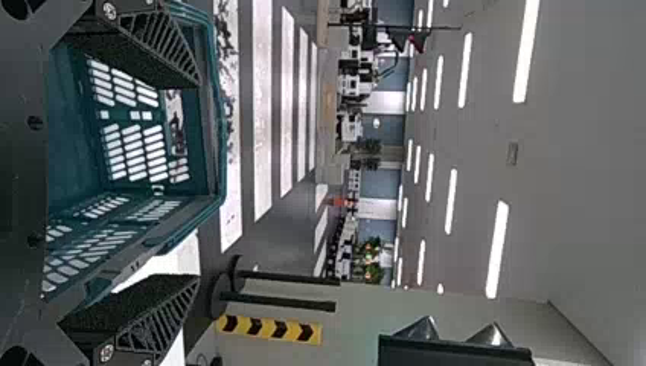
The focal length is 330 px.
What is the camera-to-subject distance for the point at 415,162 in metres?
10.779

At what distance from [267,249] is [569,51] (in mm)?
3407

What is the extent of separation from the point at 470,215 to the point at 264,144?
3.524 meters

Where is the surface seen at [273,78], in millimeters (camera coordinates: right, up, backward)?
(-527, 1094, -3506)

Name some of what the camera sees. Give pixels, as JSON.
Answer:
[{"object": "crate", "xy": [217, 115]}]

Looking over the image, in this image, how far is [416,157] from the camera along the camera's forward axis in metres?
10.552

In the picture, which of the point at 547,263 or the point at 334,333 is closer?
the point at 334,333

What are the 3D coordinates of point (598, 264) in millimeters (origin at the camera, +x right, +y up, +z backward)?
(1923, -582, -2290)

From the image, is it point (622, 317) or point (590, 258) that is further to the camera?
point (590, 258)

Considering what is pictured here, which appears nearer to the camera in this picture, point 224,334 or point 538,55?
point 224,334

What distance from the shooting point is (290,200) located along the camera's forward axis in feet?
15.041

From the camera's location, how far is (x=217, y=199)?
0.371 metres

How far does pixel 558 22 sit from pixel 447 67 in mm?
4325

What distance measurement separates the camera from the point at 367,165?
13.434 metres

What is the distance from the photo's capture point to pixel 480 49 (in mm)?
5098

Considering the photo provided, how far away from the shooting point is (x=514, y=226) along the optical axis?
360.3 centimetres

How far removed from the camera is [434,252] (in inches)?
286.14

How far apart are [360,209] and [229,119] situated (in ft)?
39.222
